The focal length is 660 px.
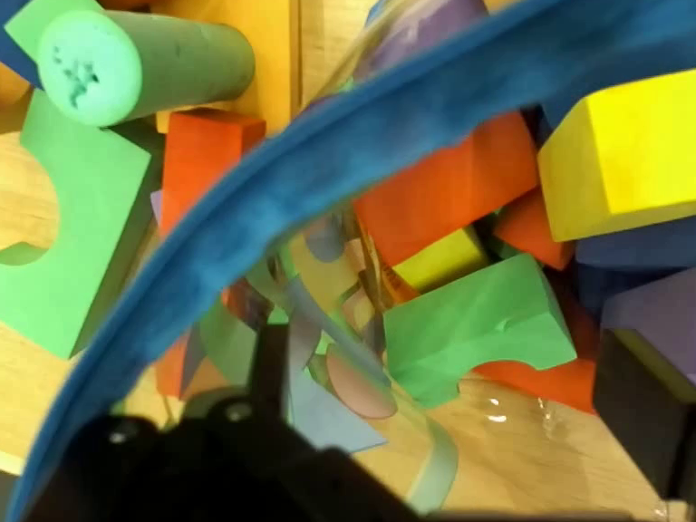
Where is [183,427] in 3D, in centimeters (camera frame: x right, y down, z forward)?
(-2.9, 3.0, 11.7)

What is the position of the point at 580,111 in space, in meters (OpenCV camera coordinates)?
(0.070, -0.045, 0.204)

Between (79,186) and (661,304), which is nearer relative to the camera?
(661,304)

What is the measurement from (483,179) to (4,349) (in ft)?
1.226

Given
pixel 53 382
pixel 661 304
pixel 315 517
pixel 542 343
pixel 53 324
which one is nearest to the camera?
pixel 315 517

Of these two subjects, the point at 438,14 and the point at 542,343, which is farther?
the point at 542,343

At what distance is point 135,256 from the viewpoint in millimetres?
407

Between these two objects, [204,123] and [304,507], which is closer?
[304,507]

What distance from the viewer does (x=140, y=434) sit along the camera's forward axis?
0.351 ft

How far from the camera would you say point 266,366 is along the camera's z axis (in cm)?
13.4

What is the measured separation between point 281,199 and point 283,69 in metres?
0.247

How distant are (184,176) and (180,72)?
0.066m

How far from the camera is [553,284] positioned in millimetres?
309

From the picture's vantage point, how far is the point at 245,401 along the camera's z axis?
0.390ft

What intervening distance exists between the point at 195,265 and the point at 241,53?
0.757ft

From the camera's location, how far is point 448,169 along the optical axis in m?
0.270

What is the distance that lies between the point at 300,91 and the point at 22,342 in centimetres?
27.3

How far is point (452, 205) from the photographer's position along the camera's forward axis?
273 millimetres

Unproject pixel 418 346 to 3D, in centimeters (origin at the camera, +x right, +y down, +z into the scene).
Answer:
(3.1, 3.8, 29.7)

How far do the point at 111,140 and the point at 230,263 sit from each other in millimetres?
261

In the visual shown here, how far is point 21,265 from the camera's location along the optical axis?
39.9cm

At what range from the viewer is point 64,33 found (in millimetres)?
222

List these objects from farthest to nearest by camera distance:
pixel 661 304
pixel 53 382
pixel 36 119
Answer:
pixel 53 382
pixel 36 119
pixel 661 304
